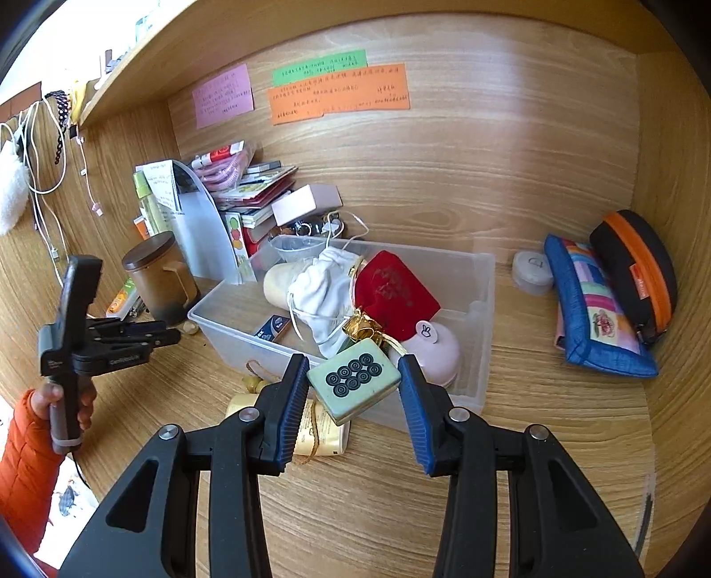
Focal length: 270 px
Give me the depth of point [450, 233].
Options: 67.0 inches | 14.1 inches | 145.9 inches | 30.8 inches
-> 14.1 inches
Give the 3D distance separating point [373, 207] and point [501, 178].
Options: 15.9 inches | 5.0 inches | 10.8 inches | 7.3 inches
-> 7.3 inches
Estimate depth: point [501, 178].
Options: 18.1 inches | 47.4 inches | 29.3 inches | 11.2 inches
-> 11.2 inches
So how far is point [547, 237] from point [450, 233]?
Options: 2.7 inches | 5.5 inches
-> 5.5 inches
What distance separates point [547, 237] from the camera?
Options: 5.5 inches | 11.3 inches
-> 11.3 inches
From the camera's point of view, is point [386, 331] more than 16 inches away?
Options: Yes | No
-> No
